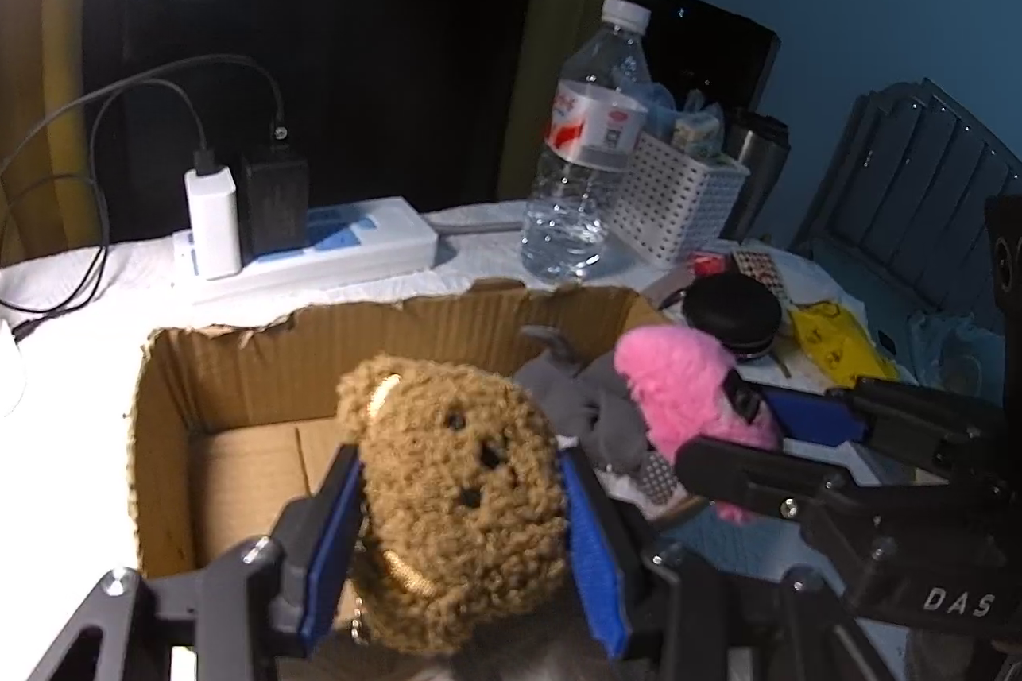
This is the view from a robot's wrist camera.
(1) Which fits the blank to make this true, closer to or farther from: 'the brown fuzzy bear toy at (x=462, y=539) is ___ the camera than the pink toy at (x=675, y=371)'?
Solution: closer to
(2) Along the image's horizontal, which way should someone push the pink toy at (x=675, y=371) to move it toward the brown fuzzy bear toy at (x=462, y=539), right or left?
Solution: left
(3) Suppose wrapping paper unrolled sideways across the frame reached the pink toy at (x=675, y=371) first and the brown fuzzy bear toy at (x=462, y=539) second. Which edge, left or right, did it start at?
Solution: right
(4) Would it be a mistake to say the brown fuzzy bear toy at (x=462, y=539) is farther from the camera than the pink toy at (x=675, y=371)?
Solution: yes
